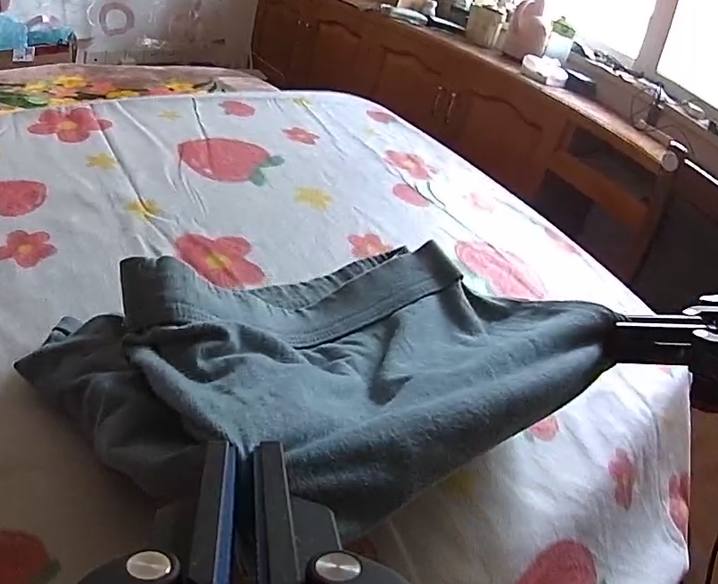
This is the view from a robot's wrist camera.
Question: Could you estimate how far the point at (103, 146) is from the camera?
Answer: The depth of the point at (103, 146) is 35 cm.

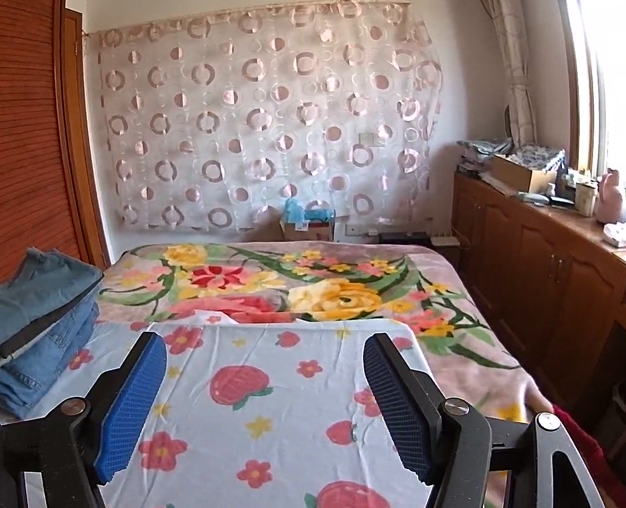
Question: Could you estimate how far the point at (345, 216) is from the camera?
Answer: The depth of the point at (345, 216) is 215 cm.

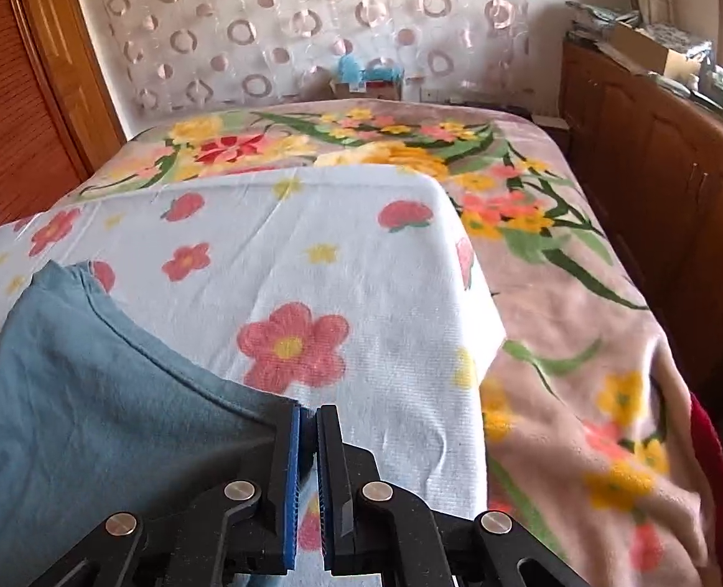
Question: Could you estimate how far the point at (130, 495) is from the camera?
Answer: The depth of the point at (130, 495) is 12 cm.

